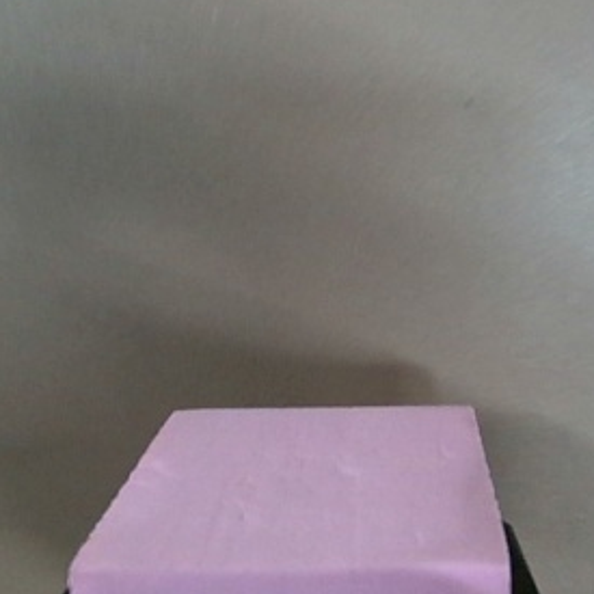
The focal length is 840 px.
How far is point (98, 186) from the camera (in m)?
0.194
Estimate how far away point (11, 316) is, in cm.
19.9
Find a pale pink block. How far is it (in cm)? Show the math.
Pixel: (292, 582)
Endpoints: (70, 586), (508, 586)
Size in pixels = 508 - 70 = 438 px
Real size ≈ 5.8 cm
Depth = focal length * real size / size in pixels = 840 * 5.8 / 438 = 11.1 cm
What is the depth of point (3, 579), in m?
0.208
